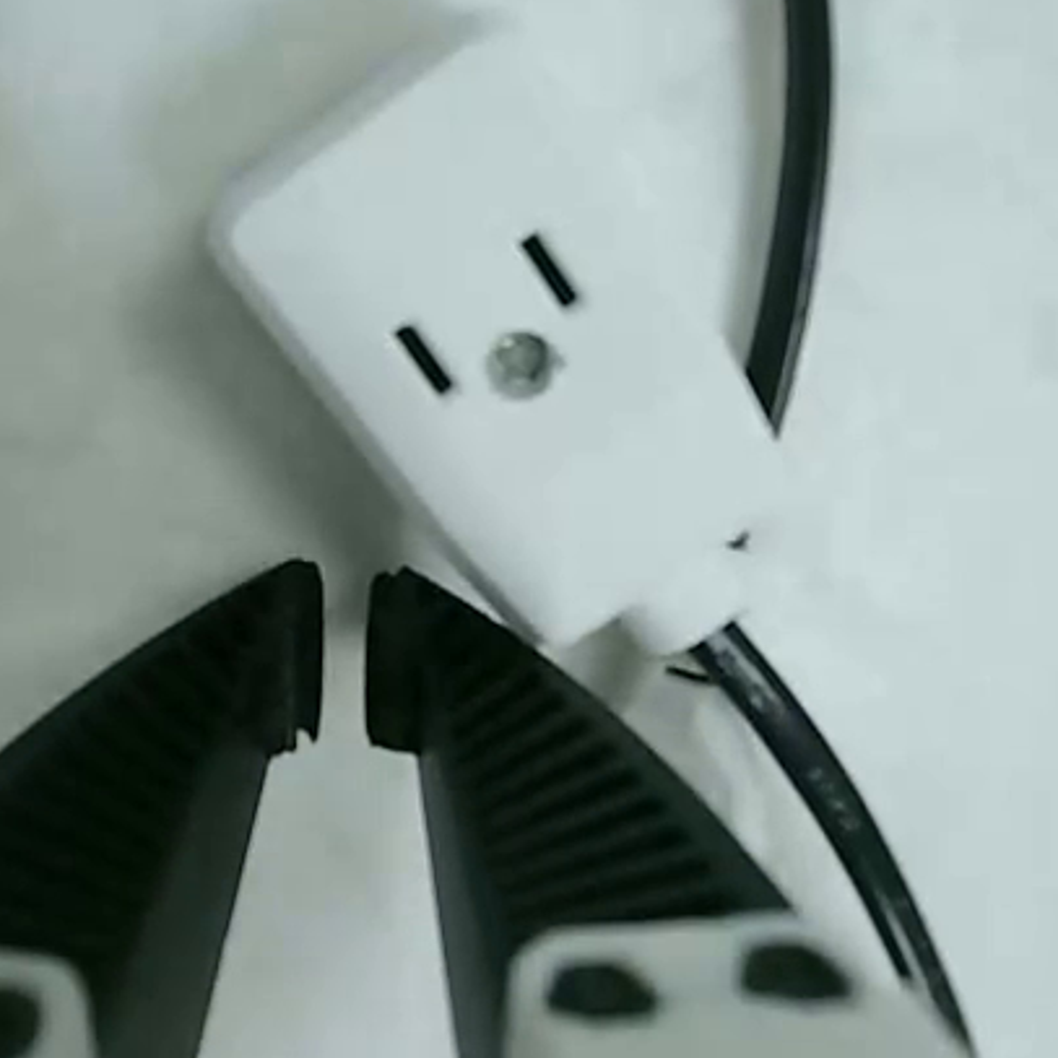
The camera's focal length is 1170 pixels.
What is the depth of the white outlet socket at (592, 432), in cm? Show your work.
Physical size: about 6.5 cm
Edges: (342, 108), (731, 612)
Size in pixels = sqrt((731 - 342)^2 + (612 - 108)^2) = 637 px
Distance = focal length * physical size / size in pixels = 1170 * 6.5 / 637 = 11.9 cm
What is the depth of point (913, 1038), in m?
0.071
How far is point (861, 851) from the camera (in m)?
0.137
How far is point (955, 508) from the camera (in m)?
0.133
